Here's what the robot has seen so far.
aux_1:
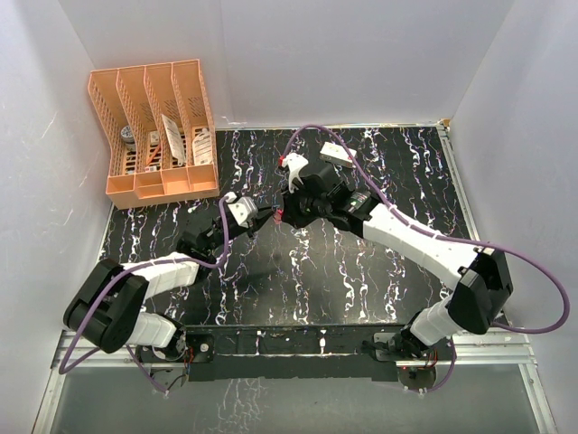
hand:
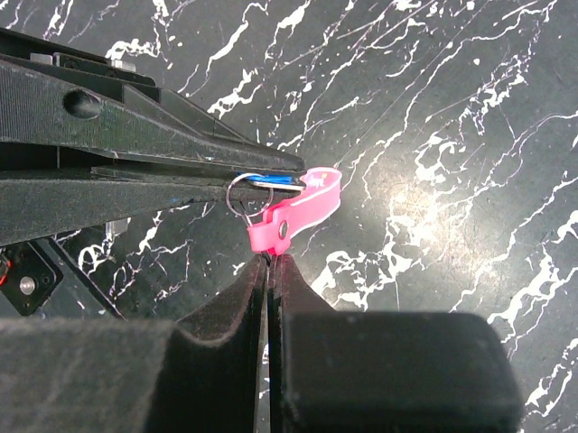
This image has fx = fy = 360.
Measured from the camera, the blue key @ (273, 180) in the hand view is fourteen centimetres away.
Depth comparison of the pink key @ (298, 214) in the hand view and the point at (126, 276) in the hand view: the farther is the point at (126, 276) in the hand view.
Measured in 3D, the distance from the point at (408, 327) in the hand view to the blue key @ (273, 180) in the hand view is eleven centimetres.
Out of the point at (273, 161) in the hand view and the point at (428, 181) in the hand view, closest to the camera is the point at (273, 161) in the hand view.
